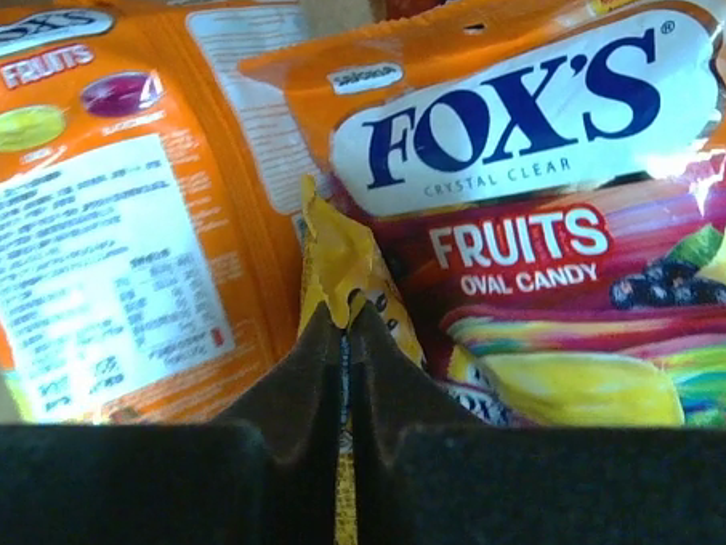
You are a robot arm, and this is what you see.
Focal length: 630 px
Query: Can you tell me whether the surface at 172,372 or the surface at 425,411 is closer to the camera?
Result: Of the surface at 172,372 and the surface at 425,411, the shallower in depth is the surface at 425,411.
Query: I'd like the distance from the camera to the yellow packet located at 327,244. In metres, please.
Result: The z-distance from the camera to the yellow packet located at 327,244 is 0.148m.
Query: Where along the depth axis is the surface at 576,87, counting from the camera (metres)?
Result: The surface at 576,87 has a depth from the camera of 0.126m.
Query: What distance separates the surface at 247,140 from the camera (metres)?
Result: The depth of the surface at 247,140 is 0.171m.
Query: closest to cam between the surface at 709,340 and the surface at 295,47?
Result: From the camera's viewpoint, the closer of the surface at 709,340 and the surface at 295,47 is the surface at 709,340.
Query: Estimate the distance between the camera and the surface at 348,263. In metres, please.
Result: The surface at 348,263 is at a depth of 0.148m.
